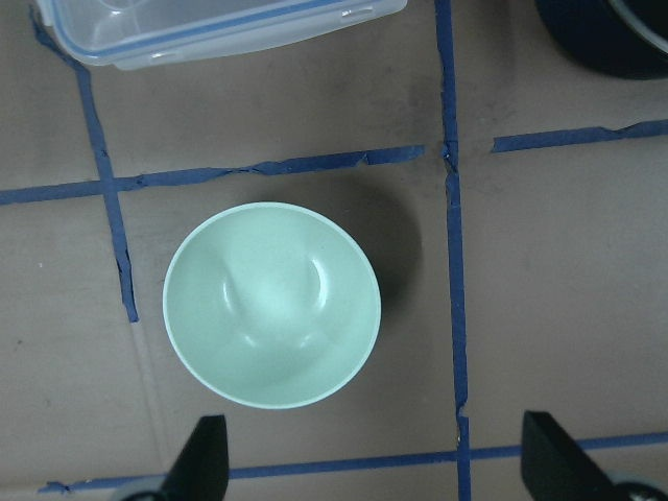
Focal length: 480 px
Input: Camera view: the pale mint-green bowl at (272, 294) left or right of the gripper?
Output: left
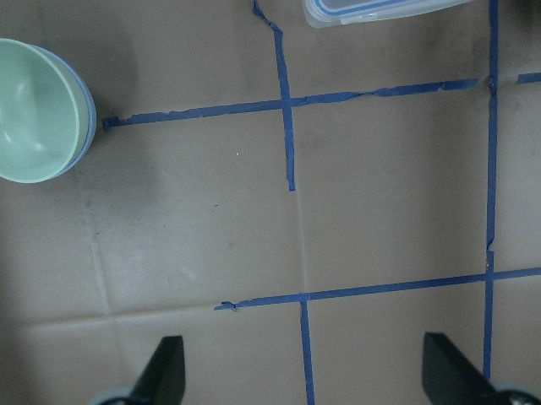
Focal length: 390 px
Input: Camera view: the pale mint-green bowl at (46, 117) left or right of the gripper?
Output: left
